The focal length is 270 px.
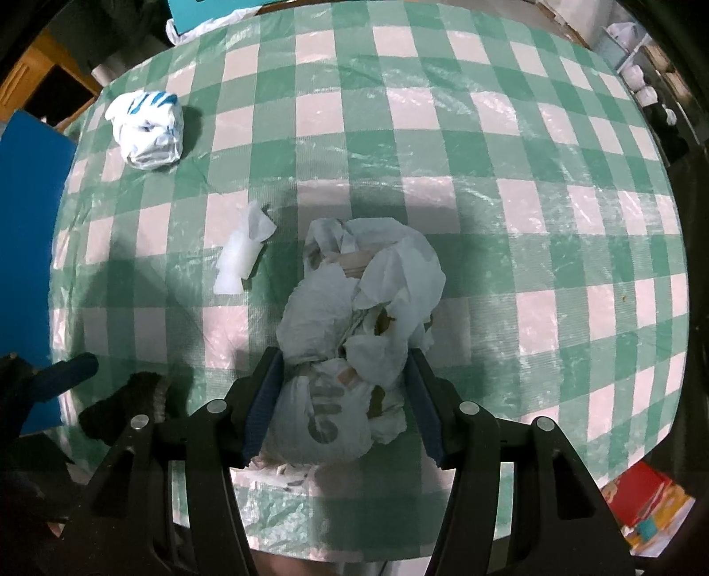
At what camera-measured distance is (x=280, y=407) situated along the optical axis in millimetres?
97

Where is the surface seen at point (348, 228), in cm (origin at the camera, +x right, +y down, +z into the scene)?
(0.2, -2.7, 12.6)

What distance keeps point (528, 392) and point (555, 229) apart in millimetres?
99

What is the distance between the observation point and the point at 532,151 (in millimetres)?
133

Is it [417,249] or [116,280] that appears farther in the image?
[116,280]

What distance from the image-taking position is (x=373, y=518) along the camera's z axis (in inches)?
4.43

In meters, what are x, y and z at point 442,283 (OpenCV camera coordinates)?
(0.043, -0.001, 0.112)

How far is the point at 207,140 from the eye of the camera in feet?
0.50

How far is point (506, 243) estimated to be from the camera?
0.13 m

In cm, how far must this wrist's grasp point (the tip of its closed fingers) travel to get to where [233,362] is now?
6.2

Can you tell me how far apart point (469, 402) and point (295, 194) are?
13.2cm

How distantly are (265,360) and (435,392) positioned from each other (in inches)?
2.56

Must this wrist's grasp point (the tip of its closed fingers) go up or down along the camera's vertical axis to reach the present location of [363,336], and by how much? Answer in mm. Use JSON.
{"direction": "up", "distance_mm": 18}

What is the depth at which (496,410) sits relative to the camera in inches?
4.70

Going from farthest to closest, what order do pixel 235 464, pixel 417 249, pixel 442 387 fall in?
pixel 417 249 > pixel 442 387 > pixel 235 464

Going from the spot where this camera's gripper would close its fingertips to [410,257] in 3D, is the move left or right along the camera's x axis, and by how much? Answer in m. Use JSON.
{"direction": "right", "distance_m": 0.026}

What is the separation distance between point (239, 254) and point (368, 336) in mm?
79

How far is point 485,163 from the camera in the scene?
0.14 metres

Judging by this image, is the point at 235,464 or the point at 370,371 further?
the point at 370,371

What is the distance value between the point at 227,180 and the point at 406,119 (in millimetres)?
117

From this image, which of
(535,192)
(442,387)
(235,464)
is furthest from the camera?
(535,192)

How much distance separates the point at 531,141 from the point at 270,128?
0.575 feet

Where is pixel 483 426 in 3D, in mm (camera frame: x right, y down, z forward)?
(41, 41, 64)

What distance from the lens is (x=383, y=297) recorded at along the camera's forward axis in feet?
0.33

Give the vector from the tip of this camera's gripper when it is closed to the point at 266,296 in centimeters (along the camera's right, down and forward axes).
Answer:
(-4.2, -3.1, 1.2)

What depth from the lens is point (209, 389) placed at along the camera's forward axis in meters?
0.14

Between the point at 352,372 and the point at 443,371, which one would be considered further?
the point at 443,371
